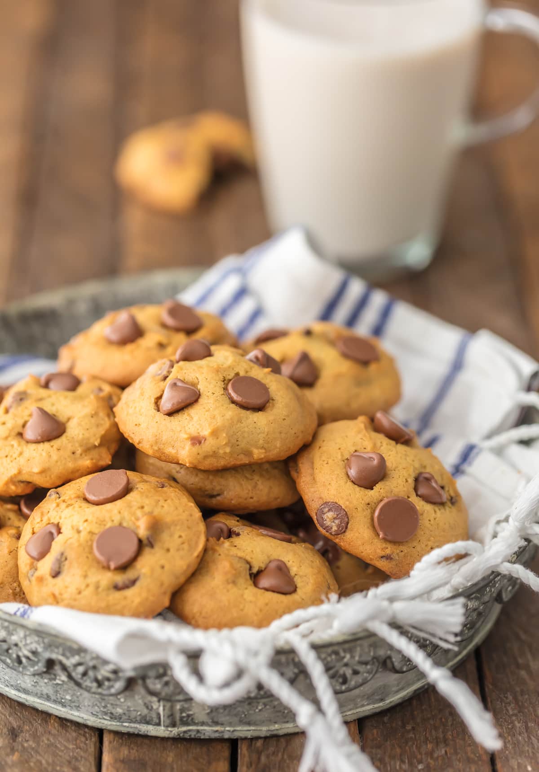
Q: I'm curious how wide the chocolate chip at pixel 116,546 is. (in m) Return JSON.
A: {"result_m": 0.014}
